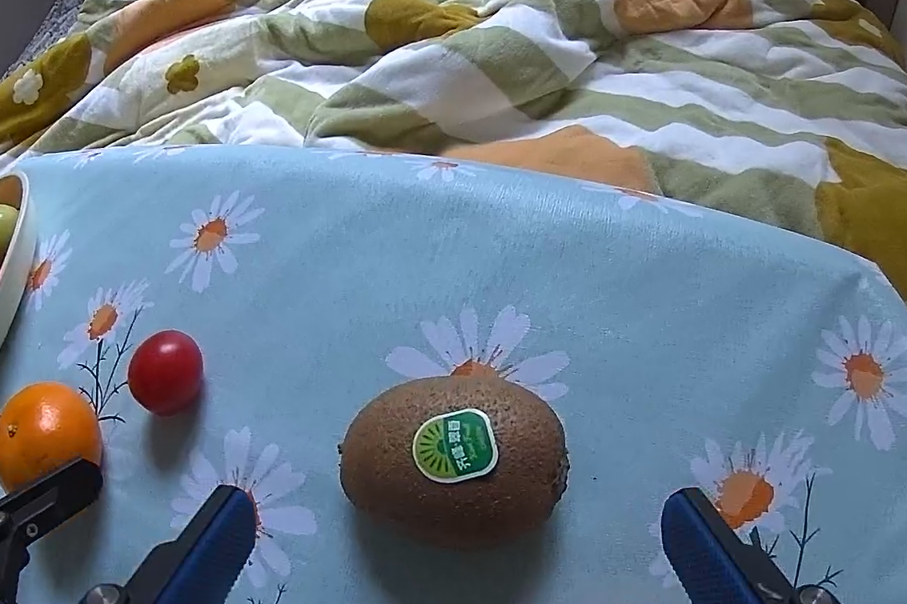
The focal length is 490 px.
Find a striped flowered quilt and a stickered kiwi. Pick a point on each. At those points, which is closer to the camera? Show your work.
Striped flowered quilt: at (493, 50), depth: about 40.1 cm
Stickered kiwi: at (453, 462), depth: about 12.1 cm
Comparison: 12.1 < 40.1
Closer to the camera: stickered kiwi
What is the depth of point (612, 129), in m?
0.41
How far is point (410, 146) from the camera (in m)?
0.42
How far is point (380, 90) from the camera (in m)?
0.40
